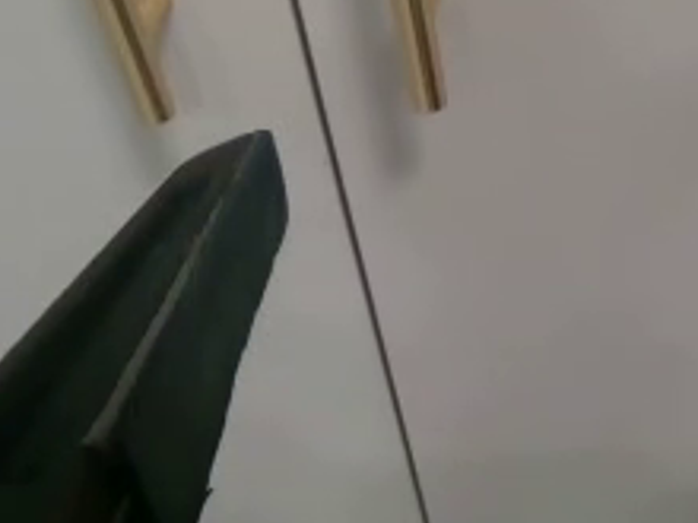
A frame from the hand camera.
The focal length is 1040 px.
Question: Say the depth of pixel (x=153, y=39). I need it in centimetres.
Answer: 30.6 centimetres

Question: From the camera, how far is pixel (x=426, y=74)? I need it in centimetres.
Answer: 29.1 centimetres

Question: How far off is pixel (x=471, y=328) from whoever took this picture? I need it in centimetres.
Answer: 39.8 centimetres

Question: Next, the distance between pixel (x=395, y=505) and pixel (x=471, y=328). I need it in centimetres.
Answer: 13.2 centimetres

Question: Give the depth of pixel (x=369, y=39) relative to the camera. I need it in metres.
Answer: 0.310 metres

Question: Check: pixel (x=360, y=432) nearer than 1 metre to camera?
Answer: yes

